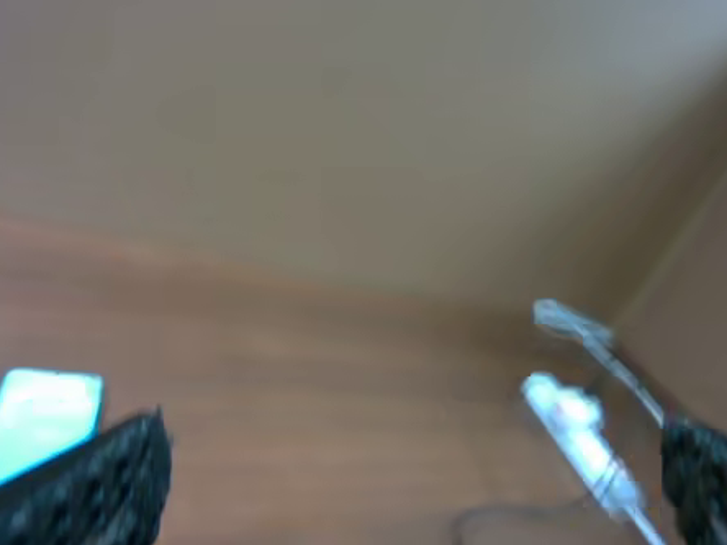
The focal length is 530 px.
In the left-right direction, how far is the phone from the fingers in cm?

left by 29.4 centimetres

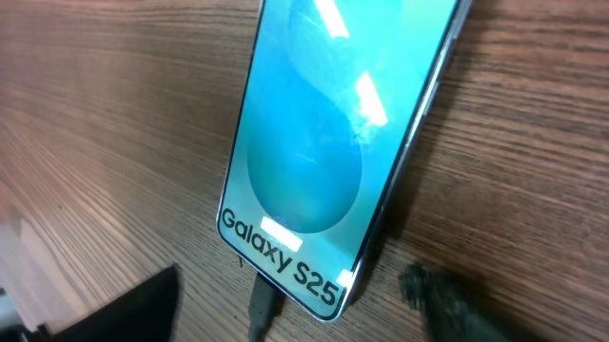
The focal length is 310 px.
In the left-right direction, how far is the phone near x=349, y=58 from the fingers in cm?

right by 1.5 centimetres

